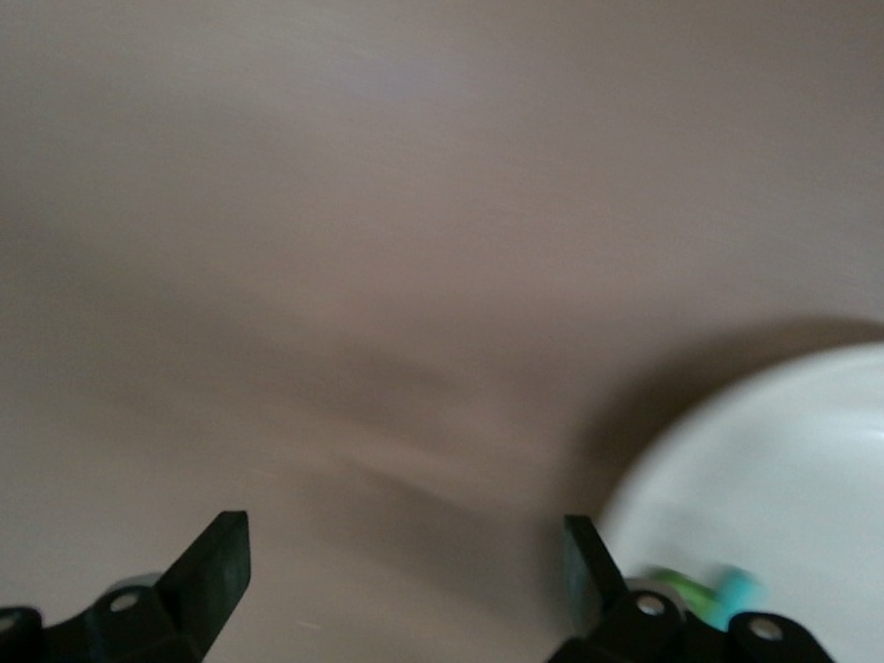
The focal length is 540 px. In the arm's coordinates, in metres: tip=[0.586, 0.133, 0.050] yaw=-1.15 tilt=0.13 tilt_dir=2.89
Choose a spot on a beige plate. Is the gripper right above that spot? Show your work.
Beige plate: pixel (789, 470)
Where the gripper would land: (428, 450)
Error right in the image: about 0.138 m
Error up in the image: about -0.002 m
Image right, in the arm's axes = (cos(yaw), sin(yaw)) = (cos(-1.15), sin(-1.15)) = (0.408, -0.913)
Image up, in the arm's axes = (-sin(yaw), cos(yaw)) = (0.913, 0.408)
Move = error right * image right + error up * image up = 0.138 * (0.408, -0.913) + (-0.002) * (0.913, 0.408) = (0.054, -0.127) m
Goal = tip + move = (0.586, 0.133) + (0.054, -0.127) = (0.640, 0.006) m
Distance to move = sqrt(0.054^2 + (-0.127)^2) = 0.138 m
Lined up (within 0.02 m)? 0.138 >= 0.02, so no
